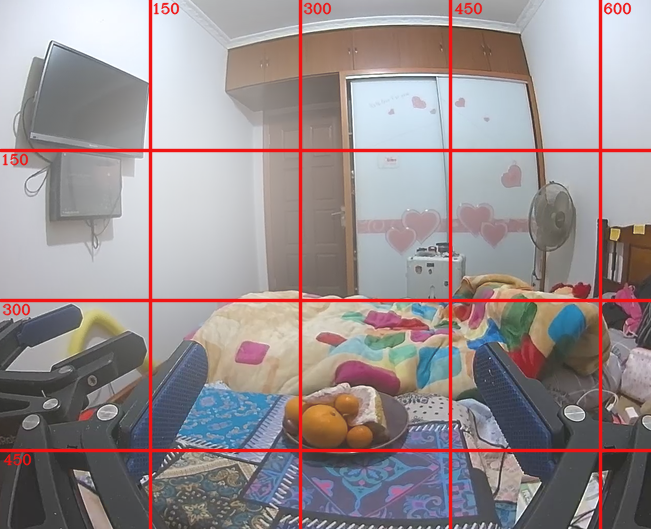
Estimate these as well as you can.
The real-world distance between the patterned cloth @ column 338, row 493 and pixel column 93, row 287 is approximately 142.9 cm.
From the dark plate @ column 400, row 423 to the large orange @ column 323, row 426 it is 12.7 cm.
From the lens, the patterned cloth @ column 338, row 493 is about 31.1 cm away.
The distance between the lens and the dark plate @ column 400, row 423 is 43.0 cm.
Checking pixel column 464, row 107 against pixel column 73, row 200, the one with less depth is pixel column 73, row 200.
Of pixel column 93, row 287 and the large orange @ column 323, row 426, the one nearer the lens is the large orange @ column 323, row 426.
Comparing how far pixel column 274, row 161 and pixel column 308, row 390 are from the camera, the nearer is pixel column 308, row 390.
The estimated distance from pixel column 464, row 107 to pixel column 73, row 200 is 252.5 cm.
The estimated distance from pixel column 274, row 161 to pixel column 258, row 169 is 18.5 cm.
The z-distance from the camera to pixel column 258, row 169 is 307.1 cm.
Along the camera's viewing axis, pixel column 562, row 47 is 125.6 cm out.
